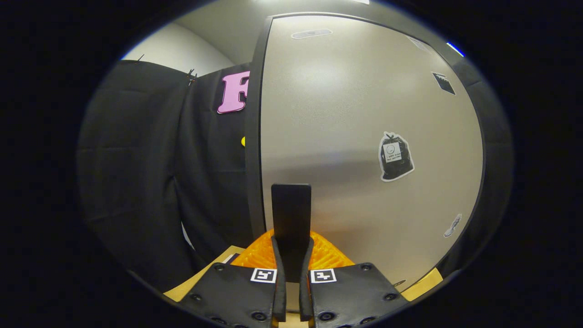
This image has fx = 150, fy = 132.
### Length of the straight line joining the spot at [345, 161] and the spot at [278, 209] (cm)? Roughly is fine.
8 centimeters

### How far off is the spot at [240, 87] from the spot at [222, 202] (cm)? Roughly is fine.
80 centimeters

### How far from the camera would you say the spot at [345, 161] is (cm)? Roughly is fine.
14 centimeters

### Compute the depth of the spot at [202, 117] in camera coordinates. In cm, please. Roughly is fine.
70 centimeters

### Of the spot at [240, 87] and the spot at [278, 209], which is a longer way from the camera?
the spot at [240, 87]

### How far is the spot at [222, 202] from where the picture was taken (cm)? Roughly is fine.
69 centimeters

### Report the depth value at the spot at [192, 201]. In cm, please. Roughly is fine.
65 centimeters

